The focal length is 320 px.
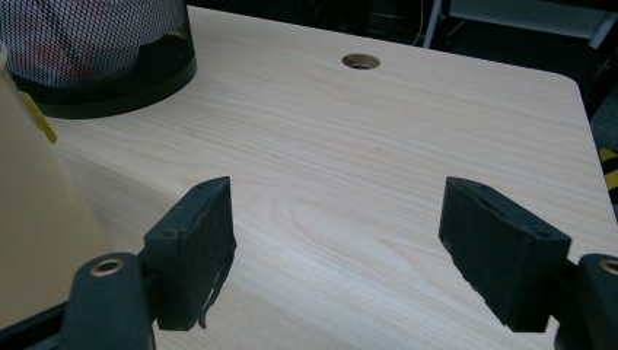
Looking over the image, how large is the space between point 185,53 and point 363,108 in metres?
0.208

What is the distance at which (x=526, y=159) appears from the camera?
0.276 meters

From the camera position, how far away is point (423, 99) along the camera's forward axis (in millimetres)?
346

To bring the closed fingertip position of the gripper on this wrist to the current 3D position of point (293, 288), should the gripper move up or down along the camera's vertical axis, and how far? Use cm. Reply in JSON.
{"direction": "down", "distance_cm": 6.1}

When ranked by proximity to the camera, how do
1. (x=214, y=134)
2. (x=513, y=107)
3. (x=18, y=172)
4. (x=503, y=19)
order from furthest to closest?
(x=503, y=19), (x=513, y=107), (x=214, y=134), (x=18, y=172)

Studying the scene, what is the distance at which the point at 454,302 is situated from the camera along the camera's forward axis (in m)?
0.182

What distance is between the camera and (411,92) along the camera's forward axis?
1.174 feet

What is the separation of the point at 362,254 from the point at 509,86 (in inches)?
12.00

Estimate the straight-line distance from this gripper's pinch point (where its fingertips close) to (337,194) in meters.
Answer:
0.130

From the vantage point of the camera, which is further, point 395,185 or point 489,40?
point 489,40

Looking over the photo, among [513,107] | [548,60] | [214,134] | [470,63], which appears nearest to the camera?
[214,134]

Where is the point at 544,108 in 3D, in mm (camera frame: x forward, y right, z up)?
(337, 253, 71)

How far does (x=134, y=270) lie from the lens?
6.1 cm

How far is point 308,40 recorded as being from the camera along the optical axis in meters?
0.463

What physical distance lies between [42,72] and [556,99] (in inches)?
20.33

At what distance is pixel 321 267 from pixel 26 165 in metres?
0.153

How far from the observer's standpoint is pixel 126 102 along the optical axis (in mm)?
313

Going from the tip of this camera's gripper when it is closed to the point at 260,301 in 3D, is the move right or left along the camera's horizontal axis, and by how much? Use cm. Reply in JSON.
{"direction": "left", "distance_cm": 3.6}

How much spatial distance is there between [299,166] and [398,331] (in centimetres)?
14.2

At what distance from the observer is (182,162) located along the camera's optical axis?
26.5 cm

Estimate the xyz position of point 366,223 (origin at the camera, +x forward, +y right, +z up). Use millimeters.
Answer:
(222, 41, -35)

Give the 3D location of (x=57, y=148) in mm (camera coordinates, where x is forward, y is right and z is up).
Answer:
(280, -223, 24)

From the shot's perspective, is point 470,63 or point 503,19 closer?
point 470,63

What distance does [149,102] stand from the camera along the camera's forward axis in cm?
32.6

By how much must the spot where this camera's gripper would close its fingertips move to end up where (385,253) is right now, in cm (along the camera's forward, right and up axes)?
(9.3, 4.1, -4.4)

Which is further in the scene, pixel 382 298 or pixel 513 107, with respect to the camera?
pixel 513 107

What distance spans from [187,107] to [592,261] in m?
0.333
